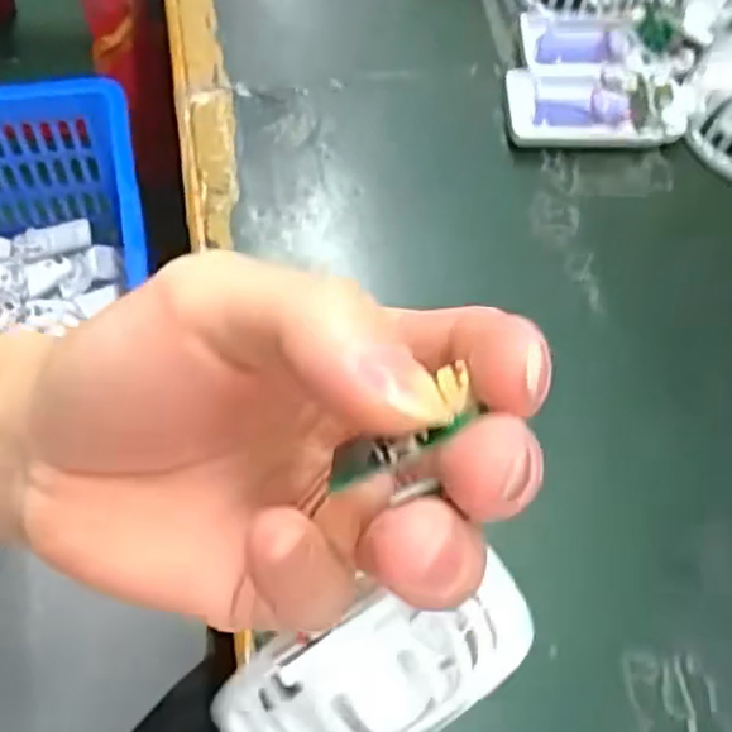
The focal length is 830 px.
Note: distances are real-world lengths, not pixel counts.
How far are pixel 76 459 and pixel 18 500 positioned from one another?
0.025 metres

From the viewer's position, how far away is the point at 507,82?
1.579 ft

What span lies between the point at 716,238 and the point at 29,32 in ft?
3.873

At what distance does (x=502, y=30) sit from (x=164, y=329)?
423 millimetres

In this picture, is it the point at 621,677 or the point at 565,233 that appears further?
the point at 565,233

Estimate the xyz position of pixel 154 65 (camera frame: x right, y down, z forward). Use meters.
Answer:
(-0.270, -0.380, 1.066)

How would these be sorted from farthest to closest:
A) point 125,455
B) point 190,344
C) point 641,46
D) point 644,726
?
point 641,46, point 644,726, point 125,455, point 190,344

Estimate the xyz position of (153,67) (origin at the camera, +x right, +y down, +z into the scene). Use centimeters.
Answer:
(-27.1, -37.7, 106.6)

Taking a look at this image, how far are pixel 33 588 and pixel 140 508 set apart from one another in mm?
236

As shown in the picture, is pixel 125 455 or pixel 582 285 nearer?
pixel 125 455

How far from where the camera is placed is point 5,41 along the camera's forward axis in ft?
4.391

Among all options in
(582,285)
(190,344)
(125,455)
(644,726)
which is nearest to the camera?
(190,344)

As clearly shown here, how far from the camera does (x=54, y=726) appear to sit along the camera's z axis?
1.286ft

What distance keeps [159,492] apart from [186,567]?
0.058ft

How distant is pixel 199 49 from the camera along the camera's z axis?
0.488 metres

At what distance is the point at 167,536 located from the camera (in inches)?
7.10

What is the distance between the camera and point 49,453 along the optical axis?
0.597ft

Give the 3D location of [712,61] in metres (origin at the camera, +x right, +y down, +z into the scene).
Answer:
(0.191, -0.168, 0.486)

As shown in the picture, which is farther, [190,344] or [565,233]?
[565,233]

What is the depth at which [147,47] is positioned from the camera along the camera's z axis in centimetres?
104.3

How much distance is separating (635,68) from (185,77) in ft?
0.836

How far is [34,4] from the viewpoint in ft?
4.251

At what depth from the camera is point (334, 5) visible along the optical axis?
0.524 m
